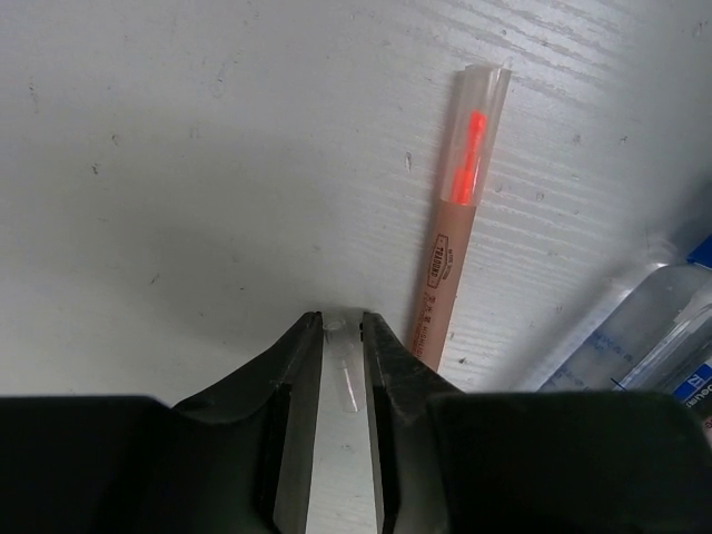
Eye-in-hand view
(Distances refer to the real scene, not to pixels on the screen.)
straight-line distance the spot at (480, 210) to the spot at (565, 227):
2.9 cm
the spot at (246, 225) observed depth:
13.8 cm
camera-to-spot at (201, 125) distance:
12.8 cm
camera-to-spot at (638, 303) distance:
13.7 cm
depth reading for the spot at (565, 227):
13.9 cm
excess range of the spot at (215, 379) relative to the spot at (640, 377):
2.3 cm
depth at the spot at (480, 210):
13.7 cm
